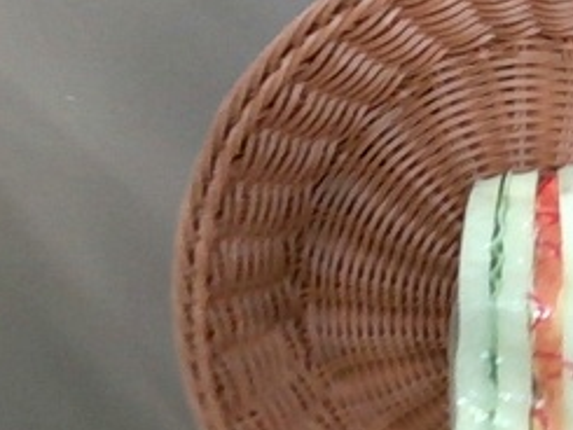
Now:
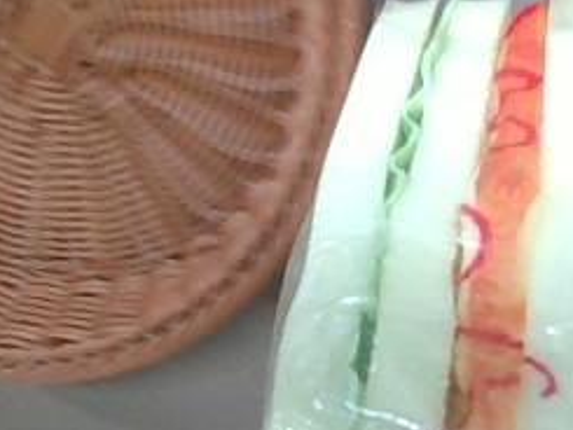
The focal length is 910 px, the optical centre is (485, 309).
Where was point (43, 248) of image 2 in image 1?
out of view
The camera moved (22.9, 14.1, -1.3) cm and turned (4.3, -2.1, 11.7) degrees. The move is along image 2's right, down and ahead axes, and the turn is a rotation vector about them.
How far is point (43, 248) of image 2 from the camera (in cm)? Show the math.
Match in image 1: out of view, so can't triangulate
Depth by eye: about 41.5 cm
